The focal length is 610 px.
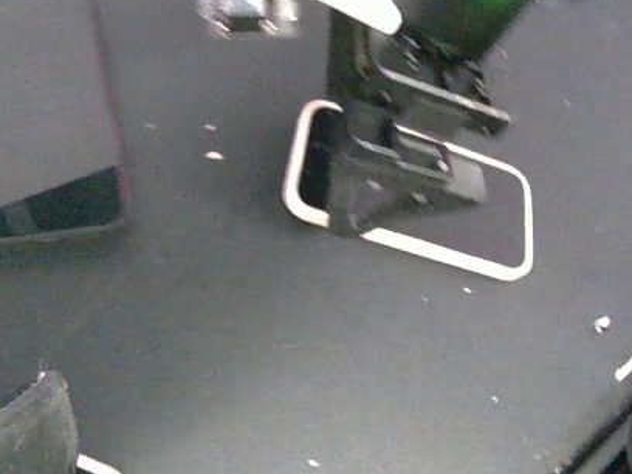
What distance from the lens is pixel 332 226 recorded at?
291mm

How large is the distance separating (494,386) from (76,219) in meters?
0.228

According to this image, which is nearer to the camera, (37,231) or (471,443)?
(37,231)

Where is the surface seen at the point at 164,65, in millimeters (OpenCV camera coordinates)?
(-84, -95, 338)

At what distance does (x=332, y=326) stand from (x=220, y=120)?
128mm

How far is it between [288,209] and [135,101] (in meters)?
0.099

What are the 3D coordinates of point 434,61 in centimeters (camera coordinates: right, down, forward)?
(4.7, -7.0, 23.7)

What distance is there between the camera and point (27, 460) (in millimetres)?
86

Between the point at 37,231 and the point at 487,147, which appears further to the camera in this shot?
the point at 487,147

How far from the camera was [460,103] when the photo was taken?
230mm

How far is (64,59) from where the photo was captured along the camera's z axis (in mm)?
308

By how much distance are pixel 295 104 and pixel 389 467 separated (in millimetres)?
204

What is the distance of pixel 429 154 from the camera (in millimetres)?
241

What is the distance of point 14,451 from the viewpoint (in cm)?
8.3

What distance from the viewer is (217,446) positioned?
27.0 centimetres

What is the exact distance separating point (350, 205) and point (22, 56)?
0.179 m

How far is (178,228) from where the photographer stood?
0.997 ft

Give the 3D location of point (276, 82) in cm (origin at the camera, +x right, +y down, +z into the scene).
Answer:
(-2.3, -9.2, 36.0)

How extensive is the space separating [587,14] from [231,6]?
401 millimetres

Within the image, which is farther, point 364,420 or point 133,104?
point 133,104

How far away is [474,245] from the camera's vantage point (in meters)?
0.360

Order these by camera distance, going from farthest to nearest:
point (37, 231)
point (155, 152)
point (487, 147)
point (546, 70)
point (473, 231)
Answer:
1. point (546, 70)
2. point (487, 147)
3. point (473, 231)
4. point (155, 152)
5. point (37, 231)

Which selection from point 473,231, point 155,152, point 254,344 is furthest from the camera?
point 473,231
